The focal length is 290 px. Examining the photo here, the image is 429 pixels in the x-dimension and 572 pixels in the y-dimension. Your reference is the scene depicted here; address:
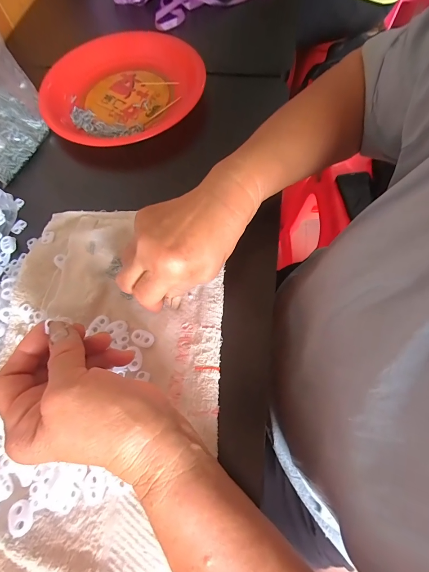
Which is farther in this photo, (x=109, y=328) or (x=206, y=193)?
(x=109, y=328)

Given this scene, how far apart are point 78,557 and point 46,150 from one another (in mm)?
450

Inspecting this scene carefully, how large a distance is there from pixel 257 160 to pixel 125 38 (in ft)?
1.232

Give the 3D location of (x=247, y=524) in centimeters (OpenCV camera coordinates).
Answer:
(2.0, 14.6, 17.7)

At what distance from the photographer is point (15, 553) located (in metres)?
0.207

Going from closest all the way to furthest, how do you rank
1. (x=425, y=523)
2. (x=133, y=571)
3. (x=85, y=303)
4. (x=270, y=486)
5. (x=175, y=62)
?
(x=425, y=523), (x=133, y=571), (x=85, y=303), (x=270, y=486), (x=175, y=62)

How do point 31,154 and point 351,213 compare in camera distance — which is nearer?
point 31,154

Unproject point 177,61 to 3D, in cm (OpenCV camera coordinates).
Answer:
(-5.4, -32.5, 41.9)

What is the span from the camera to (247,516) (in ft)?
0.598

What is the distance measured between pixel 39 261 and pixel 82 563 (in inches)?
10.16

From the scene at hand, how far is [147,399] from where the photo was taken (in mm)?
184

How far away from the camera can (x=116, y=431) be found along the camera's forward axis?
0.535ft

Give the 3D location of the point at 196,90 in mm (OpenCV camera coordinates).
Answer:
(-25, -266, 392)

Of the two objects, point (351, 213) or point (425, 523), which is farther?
point (351, 213)

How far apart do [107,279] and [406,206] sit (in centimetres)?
27.1

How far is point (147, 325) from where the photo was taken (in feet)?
0.930

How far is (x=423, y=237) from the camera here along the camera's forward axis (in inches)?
7.23

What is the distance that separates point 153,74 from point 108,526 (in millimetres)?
542

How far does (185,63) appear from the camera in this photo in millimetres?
412

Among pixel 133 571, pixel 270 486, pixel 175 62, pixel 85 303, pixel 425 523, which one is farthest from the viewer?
pixel 175 62

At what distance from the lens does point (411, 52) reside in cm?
22.1

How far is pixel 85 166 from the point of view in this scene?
407 millimetres

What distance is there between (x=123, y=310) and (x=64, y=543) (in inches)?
7.24
